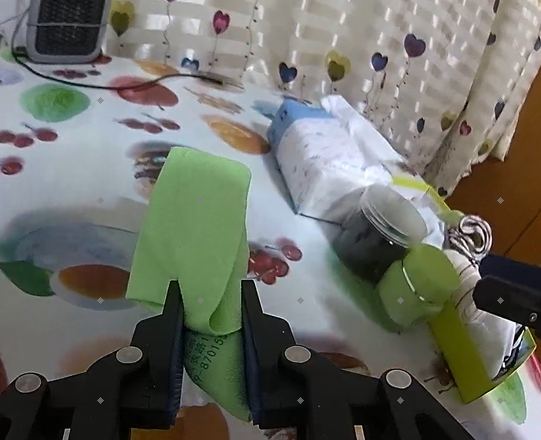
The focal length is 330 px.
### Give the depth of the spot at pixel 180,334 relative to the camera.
That's 9.0 cm.

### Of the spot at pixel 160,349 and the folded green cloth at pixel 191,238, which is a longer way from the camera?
The folded green cloth at pixel 191,238 is more distant.

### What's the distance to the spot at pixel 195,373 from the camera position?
That's 9.0 cm.

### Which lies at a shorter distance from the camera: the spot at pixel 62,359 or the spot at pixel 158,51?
The spot at pixel 62,359 is closer.

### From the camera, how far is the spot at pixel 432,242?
It's 31.7 cm away.

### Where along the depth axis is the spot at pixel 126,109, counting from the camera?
33.7 cm.

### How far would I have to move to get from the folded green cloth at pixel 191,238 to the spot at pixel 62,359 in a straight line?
It comes to 10.3 cm.

